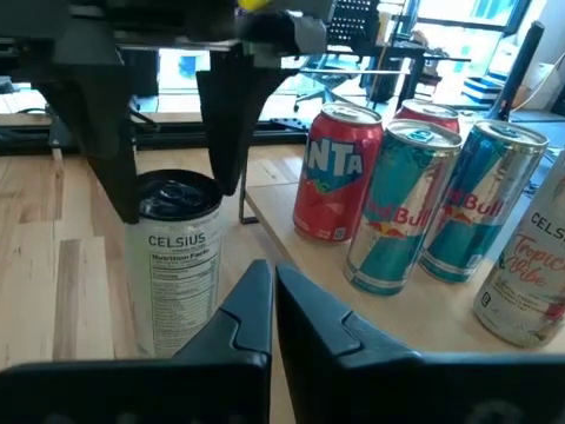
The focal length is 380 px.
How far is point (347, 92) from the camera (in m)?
3.64
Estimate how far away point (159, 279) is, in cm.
20.2
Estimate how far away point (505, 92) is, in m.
3.94
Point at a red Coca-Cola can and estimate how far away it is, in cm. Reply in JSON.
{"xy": [421, 111], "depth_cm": 36.3}
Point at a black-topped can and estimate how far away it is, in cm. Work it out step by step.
Location: (173, 240)
Opposite edges: (126, 263), (219, 263)
Size in pixels = 219 - 126 = 93 px
Actual size ≈ 5.0 cm
Distance from the camera = focal length * actual size / size in pixels = 380 * 5.0 / 93 = 20.4 cm
